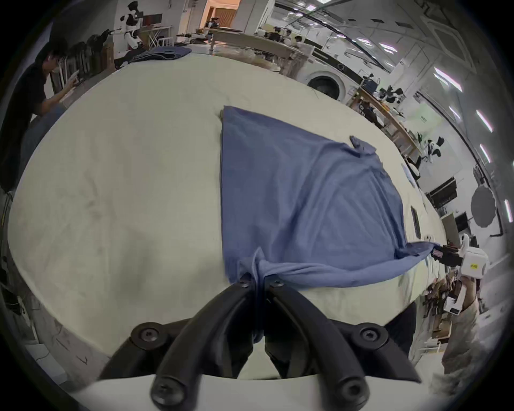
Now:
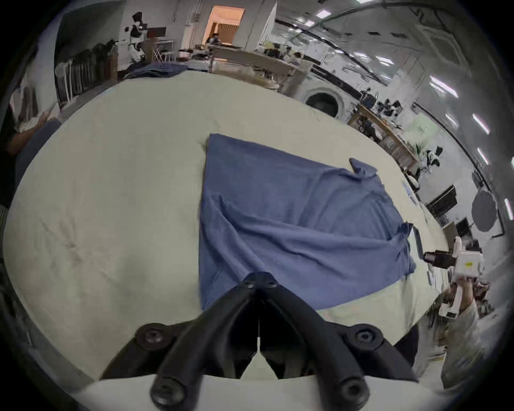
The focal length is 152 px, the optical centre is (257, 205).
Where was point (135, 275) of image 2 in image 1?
[158, 226]
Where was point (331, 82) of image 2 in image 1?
[333, 65]
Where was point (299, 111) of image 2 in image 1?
[301, 90]
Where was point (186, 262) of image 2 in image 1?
[209, 212]
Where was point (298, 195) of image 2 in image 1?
[305, 161]
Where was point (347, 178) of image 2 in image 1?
[347, 152]
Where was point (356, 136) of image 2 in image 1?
[357, 116]
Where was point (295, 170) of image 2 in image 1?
[301, 140]
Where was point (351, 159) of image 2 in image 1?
[351, 136]
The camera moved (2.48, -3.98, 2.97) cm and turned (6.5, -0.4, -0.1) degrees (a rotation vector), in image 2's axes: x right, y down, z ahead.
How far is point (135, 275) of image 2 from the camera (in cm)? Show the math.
In image 1: (158, 226)
Lens distortion: too large to triangulate
Estimated depth ≈ 13.5 cm
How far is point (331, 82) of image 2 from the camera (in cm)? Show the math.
In image 1: (333, 65)
Lens distortion: too large to triangulate
Estimated depth ≈ 94.4 cm
